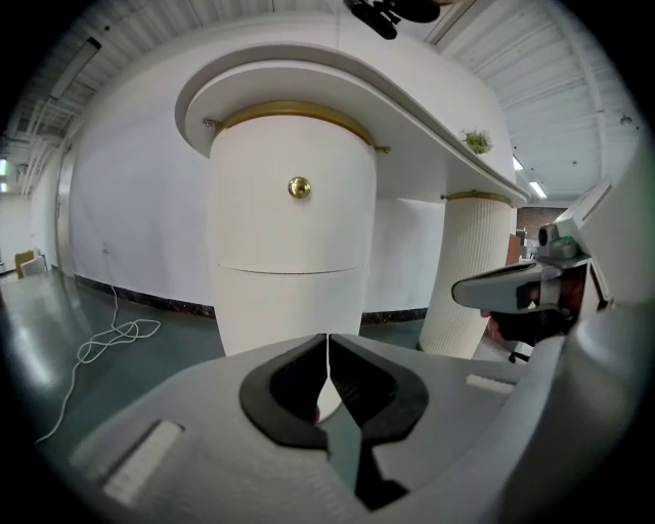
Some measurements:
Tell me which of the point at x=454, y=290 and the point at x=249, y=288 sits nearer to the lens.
point at x=454, y=290
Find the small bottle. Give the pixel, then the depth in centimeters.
Not in the image
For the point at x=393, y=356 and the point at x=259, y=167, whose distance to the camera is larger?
point at x=259, y=167
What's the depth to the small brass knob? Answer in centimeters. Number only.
17.7
